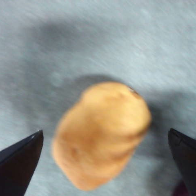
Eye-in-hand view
(1) Depth comparison between the surface at (x=177, y=146) and the surface at (x=50, y=173): which is farther?
Solution: the surface at (x=50, y=173)
(2) what is distance of the potato at (x=100, y=134) to the camera
Solution: roughly 13.1 cm
(3) Give the 3D distance separating the surface at (x=179, y=39) and the potato at (x=100, y=134).
Solution: roughly 9.8 cm
